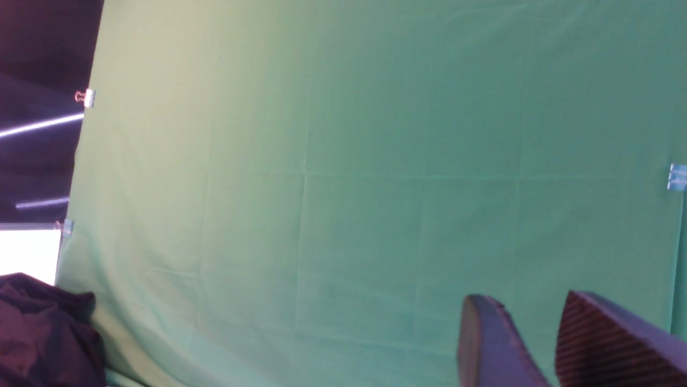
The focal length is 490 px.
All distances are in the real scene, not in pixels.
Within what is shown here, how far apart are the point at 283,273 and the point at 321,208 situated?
4.43 inches

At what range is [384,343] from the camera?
646 millimetres

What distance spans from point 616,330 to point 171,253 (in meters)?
0.802

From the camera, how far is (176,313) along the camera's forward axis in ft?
2.634

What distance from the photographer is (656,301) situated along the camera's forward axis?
523 millimetres

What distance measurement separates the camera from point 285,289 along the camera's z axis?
71.3 cm

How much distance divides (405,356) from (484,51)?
0.402 metres

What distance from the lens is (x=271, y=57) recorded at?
2.453ft

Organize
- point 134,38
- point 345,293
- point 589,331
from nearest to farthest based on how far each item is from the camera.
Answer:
point 589,331
point 345,293
point 134,38

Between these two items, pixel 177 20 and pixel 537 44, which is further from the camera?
pixel 177 20

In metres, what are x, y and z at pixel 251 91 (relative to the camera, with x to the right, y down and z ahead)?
(-0.159, -0.172, 0.759)

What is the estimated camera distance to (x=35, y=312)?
0.767 metres

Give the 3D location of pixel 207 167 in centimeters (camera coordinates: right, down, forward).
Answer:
(-23.5, -5.6, 78.7)

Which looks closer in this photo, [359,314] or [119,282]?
[359,314]

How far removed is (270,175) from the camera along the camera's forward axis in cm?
73.7

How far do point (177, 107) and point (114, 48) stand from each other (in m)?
0.197

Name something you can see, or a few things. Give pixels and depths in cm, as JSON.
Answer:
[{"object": "green backdrop", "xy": [349, 161], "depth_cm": 68.4}]

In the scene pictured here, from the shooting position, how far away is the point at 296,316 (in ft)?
2.307
